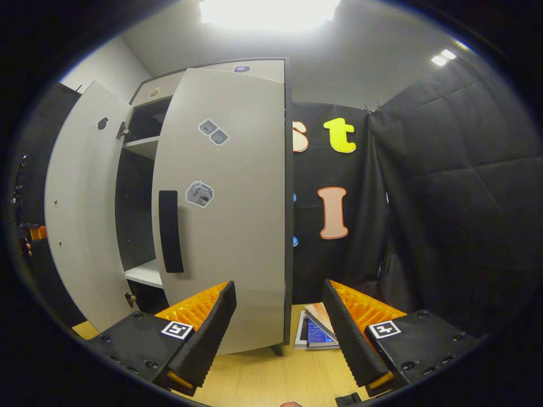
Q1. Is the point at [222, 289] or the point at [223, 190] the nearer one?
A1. The point at [222, 289]

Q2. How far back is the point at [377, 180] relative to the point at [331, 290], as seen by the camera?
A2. Approximately 765 millimeters

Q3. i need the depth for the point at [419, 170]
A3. Approximately 562 millimeters

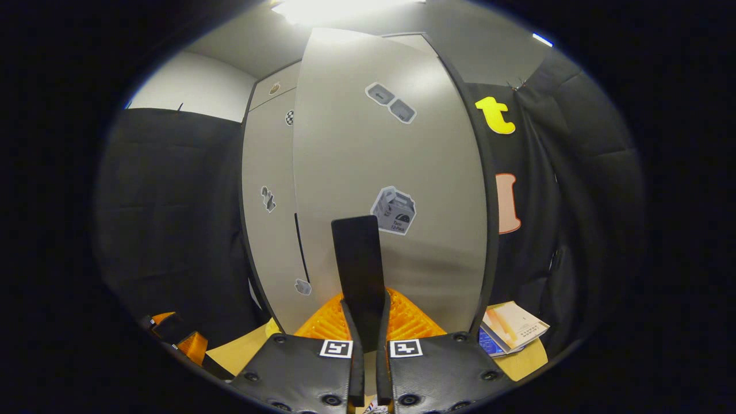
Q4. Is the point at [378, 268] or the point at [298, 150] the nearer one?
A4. The point at [378, 268]

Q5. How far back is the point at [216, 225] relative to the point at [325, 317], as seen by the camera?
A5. Approximately 656 millimeters

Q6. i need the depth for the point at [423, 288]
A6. Approximately 144 millimeters

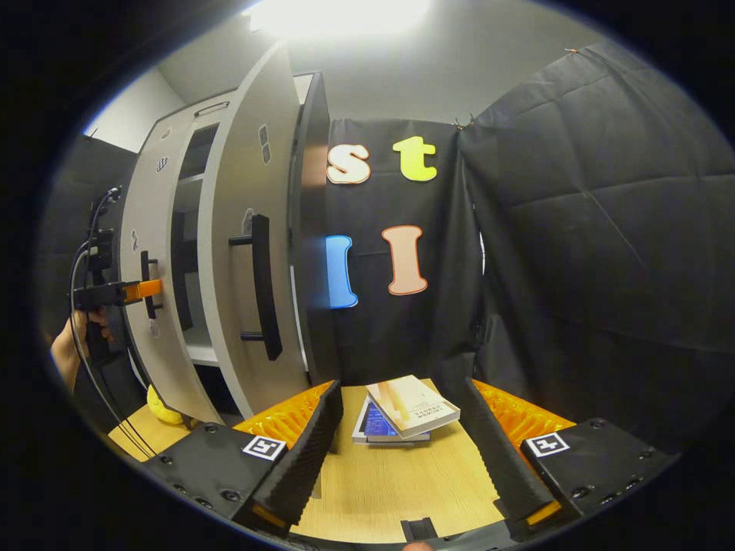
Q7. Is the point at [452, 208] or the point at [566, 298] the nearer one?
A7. The point at [566, 298]

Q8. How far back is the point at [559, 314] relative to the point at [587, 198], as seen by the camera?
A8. Approximately 158 millimeters

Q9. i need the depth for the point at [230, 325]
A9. Approximately 179 millimeters

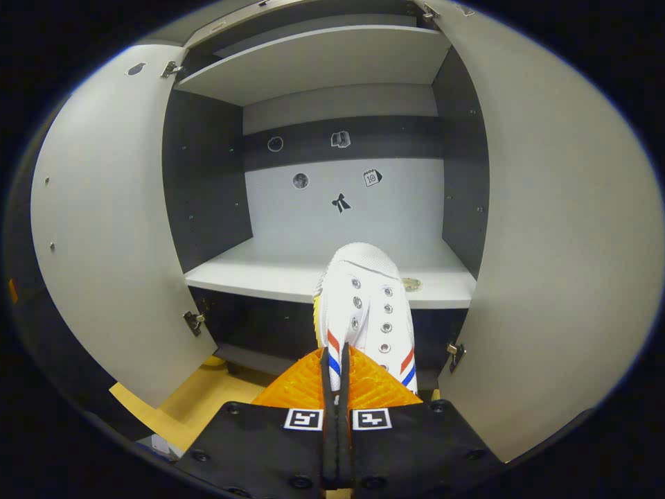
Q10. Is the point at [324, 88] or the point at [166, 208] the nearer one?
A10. The point at [166, 208]

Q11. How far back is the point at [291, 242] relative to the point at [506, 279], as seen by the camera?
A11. Approximately 367 millimeters

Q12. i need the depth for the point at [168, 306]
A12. Approximately 296 millimeters

